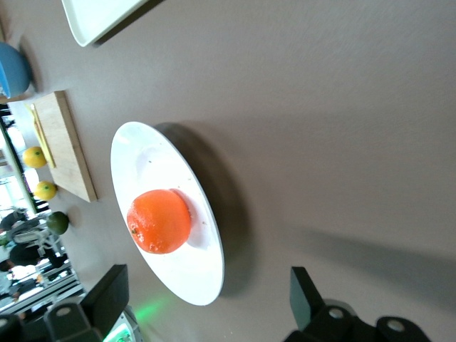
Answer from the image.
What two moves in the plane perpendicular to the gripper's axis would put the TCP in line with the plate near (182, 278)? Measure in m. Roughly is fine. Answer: left by 0.05; down by 0.09
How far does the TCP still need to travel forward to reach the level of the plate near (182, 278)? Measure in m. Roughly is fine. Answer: 0.17
